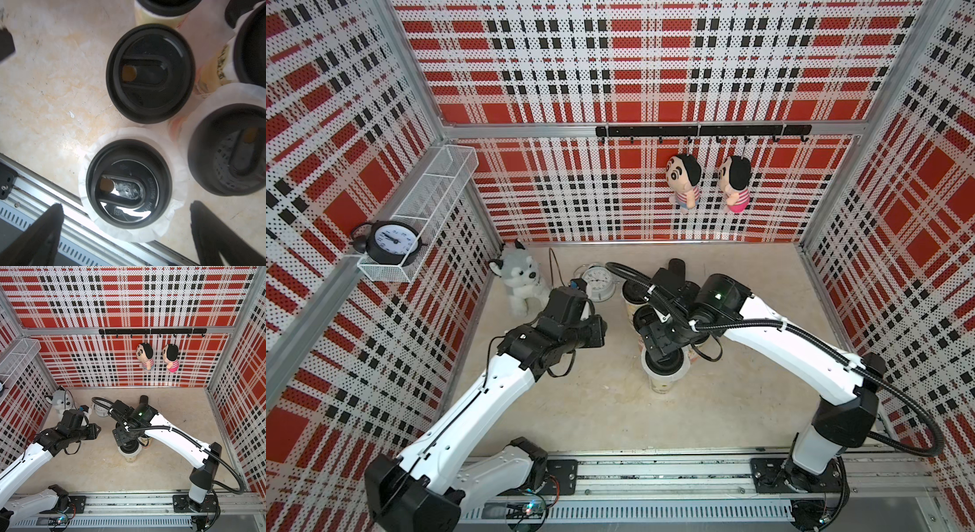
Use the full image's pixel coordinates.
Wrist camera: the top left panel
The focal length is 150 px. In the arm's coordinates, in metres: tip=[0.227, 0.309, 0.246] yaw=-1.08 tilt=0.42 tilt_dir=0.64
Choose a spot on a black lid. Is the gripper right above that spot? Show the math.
Black lid: at (129, 184)
Spot straight below the gripper: (129, 184)
Gap right in the picture ≈ 0.001 m
Gap up in the picture ≈ 0.000 m
Picture right, in the arm's axes = (cos(yaw), sin(yaw)) = (cos(-1.08), sin(-1.08)) = (0.471, -0.882)
Picture up, in the arm's axes = (-sin(yaw), cos(yaw)) = (0.882, 0.471)
Move = gap right · picture right + gap up · picture up = 0.001 · (0.471, -0.882) + 0.000 · (0.882, 0.471) = (0.000, -0.001) m
Goal = tip + move = (0.227, 0.309) + (0.000, -0.001) = (0.227, 0.308) m
Length of the move = √(0.000² + (-0.001)²) = 0.001 m
Lined up (within 0.02 m)? 0.001 < 0.02, so yes
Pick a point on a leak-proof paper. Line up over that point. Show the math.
Leak-proof paper: at (113, 232)
Spot straight below the gripper: (129, 184)
Gap right in the picture ≈ -0.017 m
Gap up in the picture ≈ -0.058 m
Picture right, in the arm's axes = (cos(yaw), sin(yaw)) = (cos(-1.08), sin(-1.08)) = (0.471, -0.882)
Picture up, in the arm's axes = (-sin(yaw), cos(yaw)) = (0.882, 0.471)
Move = gap right · picture right + gap up · picture up = -0.017 · (0.471, -0.882) + (-0.058) · (0.882, 0.471) = (-0.059, -0.012) m
Goal = tip + move = (0.227, 0.309) + (-0.059, -0.012) = (0.168, 0.297) m
Length of the move = √((-0.059)² + (-0.012)²) = 0.060 m
Lined up before moving (within 0.02 m)? 0.060 ≥ 0.02, so no
